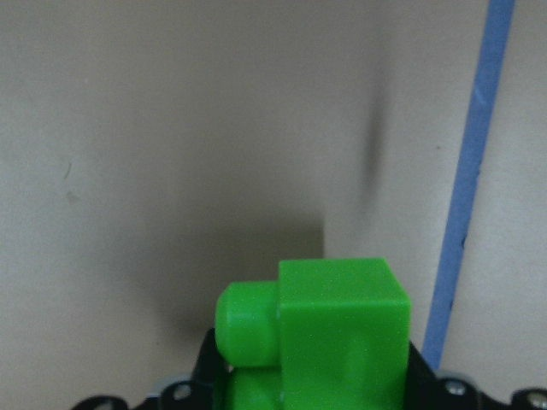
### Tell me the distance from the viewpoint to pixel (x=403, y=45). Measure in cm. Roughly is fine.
roughly 15 cm

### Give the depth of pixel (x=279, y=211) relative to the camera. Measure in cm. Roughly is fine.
roughly 17 cm

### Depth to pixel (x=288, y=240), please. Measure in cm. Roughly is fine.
roughly 17 cm

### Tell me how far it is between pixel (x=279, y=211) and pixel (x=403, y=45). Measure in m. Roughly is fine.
roughly 0.08 m

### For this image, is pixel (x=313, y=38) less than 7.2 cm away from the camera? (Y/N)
N

